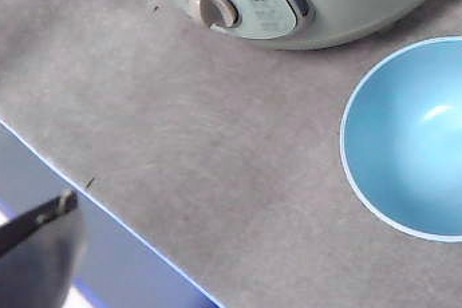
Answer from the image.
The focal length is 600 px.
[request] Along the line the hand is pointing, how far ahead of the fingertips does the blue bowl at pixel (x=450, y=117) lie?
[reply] Approx. 0.231 m.
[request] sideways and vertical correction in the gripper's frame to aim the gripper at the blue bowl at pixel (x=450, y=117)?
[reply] It's 0.097 m to the right and 0.079 m down in the gripper's frame.
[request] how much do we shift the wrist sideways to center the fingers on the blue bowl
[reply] It's 0.097 m to the right.
